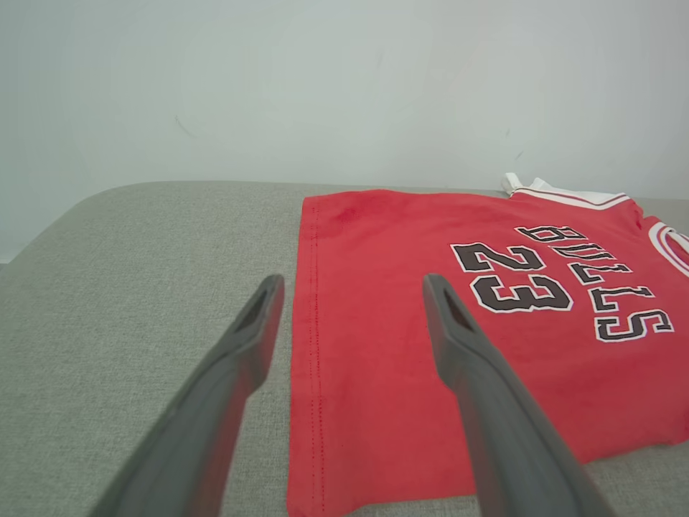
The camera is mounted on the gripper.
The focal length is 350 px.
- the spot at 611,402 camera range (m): 0.205
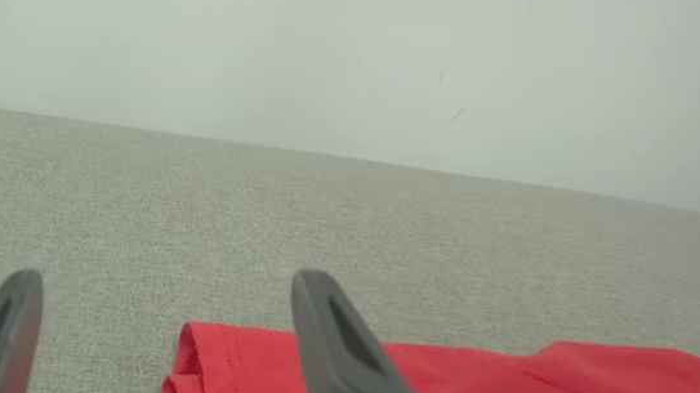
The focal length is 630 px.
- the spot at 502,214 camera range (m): 0.451
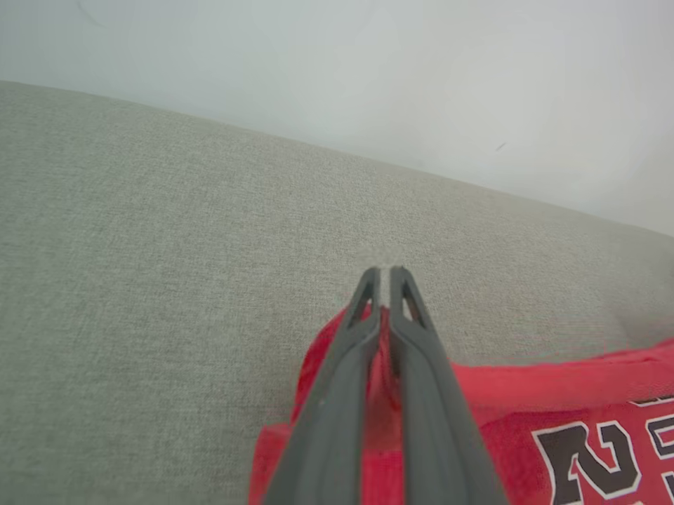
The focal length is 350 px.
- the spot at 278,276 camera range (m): 0.204
